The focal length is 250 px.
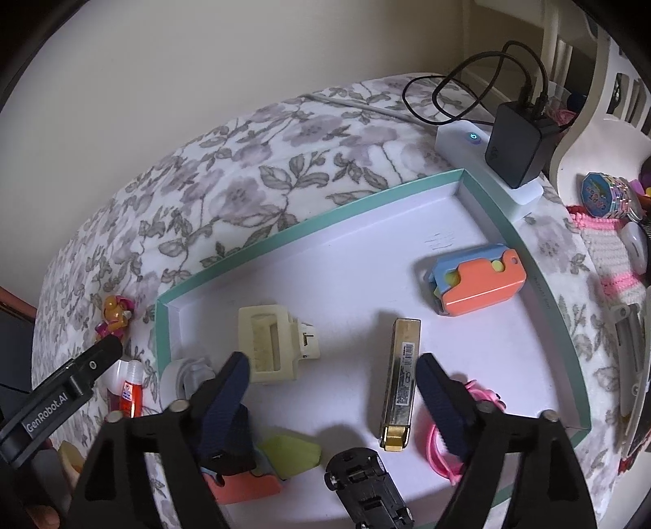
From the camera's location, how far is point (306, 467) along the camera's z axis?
0.131 m

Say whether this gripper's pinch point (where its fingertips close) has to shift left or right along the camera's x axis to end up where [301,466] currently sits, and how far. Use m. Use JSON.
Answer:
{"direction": "left", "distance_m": 0.020}

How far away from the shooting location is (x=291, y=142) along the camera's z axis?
0.873 feet

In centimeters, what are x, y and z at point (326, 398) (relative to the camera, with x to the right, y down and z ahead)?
(-0.2, 7.6, 15.9)

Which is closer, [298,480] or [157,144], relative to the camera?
[298,480]

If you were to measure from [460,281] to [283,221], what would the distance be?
0.158 m

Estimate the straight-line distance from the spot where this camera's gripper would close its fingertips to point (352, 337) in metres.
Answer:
0.044

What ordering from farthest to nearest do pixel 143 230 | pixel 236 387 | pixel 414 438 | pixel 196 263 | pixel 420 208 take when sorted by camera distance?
pixel 143 230
pixel 196 263
pixel 420 208
pixel 414 438
pixel 236 387

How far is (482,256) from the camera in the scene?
0.150 m

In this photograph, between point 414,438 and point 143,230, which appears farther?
point 143,230

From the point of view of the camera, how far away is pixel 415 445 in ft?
0.441

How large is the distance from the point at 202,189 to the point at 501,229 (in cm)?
32.7

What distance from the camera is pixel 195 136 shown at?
13.59 inches

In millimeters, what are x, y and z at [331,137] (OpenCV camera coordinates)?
(1, -174, 254)

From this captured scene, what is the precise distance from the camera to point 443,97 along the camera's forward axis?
25.7 cm

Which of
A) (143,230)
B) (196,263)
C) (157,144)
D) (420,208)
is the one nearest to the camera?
(420,208)

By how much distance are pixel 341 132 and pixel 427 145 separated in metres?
0.101

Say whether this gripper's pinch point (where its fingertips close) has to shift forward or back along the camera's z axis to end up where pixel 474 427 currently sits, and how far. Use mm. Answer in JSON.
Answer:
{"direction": "back", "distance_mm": 68}

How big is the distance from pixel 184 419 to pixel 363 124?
0.317 metres

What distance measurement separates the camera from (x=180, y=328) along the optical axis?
20.5 cm

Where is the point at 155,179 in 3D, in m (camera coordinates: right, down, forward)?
(-0.307, -0.188, 0.330)

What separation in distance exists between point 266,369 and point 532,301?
0.635 feet

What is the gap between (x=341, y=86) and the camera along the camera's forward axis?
30.5 centimetres

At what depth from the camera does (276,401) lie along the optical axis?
16.5cm

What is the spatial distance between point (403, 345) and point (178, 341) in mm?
193

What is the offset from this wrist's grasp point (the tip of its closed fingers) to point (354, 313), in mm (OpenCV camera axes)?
(16, -18, 47)

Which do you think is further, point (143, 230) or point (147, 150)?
point (147, 150)
